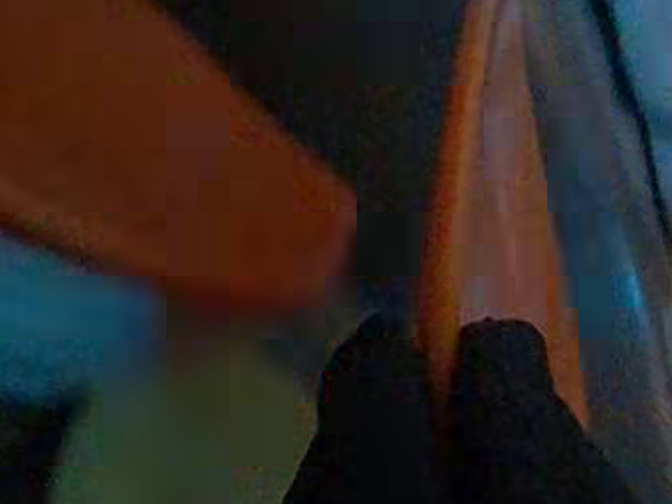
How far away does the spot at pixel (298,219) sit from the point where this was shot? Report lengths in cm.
27

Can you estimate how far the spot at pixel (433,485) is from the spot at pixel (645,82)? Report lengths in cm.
46

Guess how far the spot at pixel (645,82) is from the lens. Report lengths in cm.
47

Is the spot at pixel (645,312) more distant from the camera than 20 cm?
Yes

